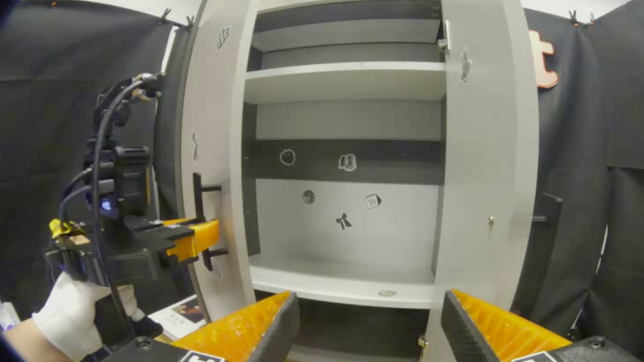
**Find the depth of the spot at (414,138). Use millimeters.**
about 623 mm

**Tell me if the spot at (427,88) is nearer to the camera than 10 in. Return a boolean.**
false

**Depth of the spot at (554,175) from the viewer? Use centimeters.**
about 57.7 cm

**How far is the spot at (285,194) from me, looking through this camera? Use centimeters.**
about 71.6 cm

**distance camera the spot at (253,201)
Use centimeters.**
about 72.8 cm

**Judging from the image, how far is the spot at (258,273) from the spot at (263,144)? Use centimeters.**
about 36.1 cm

